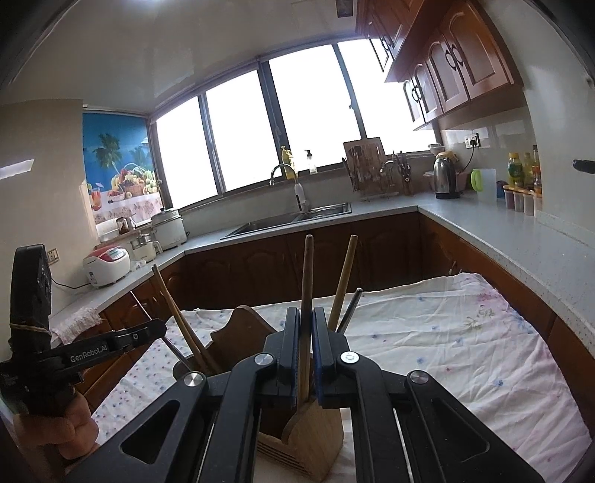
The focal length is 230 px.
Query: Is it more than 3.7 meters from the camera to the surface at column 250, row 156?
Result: no
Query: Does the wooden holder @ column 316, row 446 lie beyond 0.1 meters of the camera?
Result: yes
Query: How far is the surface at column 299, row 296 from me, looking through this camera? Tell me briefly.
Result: Approximately 1.35 meters.
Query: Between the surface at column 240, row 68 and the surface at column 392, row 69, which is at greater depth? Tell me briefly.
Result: Probably the surface at column 240, row 68.
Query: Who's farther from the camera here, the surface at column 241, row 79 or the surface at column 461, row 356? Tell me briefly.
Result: The surface at column 241, row 79 lies farther out.
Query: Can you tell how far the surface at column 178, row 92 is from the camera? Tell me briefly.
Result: That's 1.63 meters.
